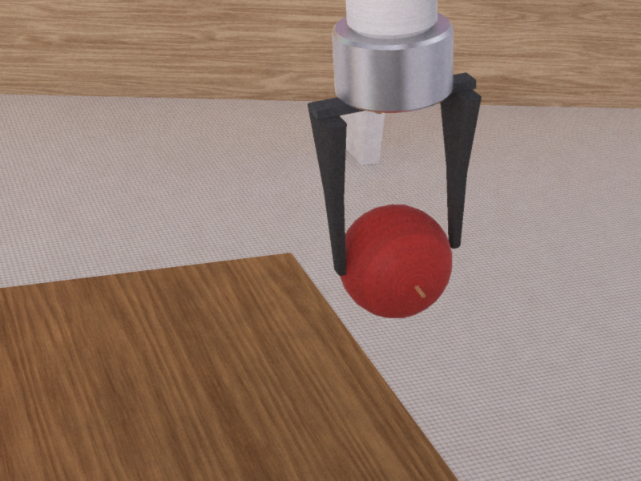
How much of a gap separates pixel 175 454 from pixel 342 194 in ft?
1.409

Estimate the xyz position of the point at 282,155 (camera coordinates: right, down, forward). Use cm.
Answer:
(-11.5, -25.9, 333.0)

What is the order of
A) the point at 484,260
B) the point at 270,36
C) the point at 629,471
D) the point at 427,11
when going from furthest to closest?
the point at 270,36, the point at 484,260, the point at 629,471, the point at 427,11

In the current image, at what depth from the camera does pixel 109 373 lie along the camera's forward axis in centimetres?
105.4

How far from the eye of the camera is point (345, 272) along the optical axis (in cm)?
64.3

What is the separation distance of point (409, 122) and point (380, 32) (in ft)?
10.217

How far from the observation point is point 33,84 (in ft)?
11.699

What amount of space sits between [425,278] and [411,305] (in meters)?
0.019

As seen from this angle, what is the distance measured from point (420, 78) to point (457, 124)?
0.058 m

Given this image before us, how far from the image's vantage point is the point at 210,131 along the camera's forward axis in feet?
11.302

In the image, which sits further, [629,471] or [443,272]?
[629,471]

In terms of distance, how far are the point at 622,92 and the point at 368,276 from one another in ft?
11.429

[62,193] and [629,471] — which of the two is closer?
[629,471]

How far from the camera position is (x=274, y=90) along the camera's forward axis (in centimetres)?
370.4

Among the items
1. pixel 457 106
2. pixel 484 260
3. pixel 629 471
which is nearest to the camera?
pixel 457 106

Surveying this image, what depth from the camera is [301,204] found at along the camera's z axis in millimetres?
3051

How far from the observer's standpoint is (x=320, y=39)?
3643 mm

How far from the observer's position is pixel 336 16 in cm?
361.2

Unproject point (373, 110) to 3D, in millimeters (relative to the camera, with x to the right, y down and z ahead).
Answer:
(28, -68, 575)

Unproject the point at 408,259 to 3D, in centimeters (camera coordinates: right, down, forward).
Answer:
(5.0, 1.1, 62.9)

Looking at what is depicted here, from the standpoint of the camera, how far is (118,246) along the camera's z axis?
9.040ft

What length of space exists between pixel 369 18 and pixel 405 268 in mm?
149

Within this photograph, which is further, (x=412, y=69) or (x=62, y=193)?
(x=62, y=193)
